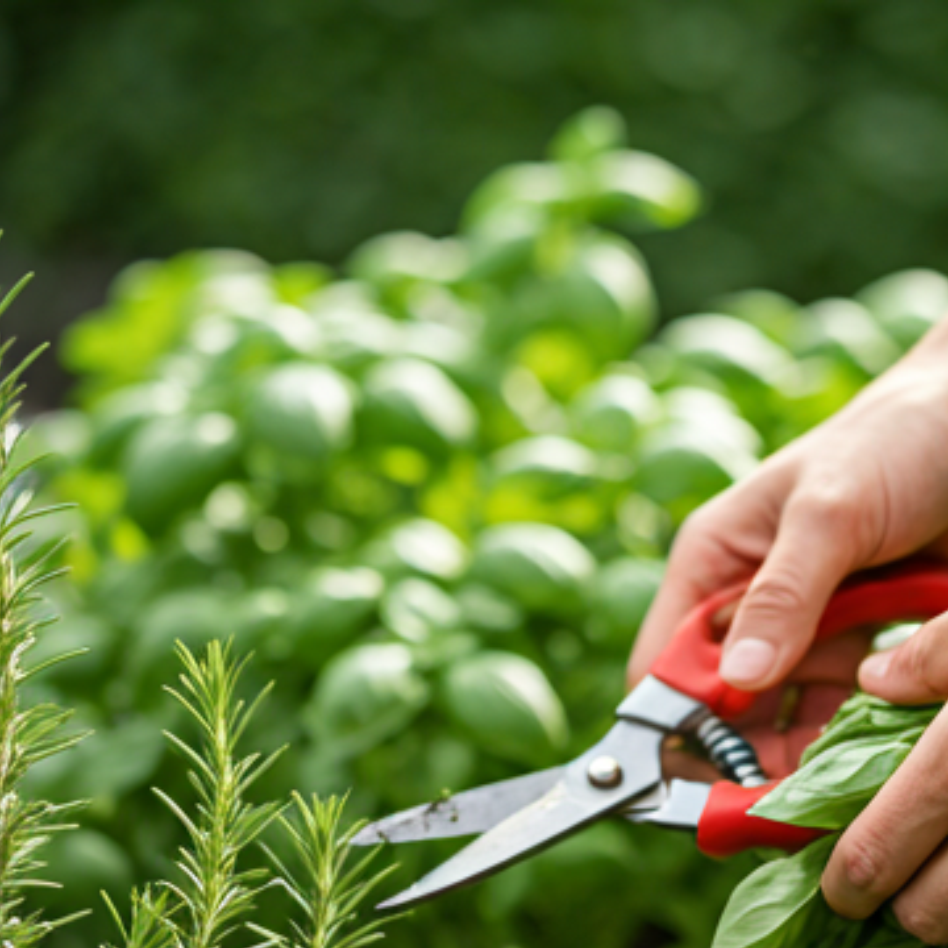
the spot at (82, 685) z-depth: 28.3 inches
sensor-to-scissors distance: 24.7 inches
larger camera distance the spot at (875, 809) or the red grip near (838, 617): the red grip near (838, 617)
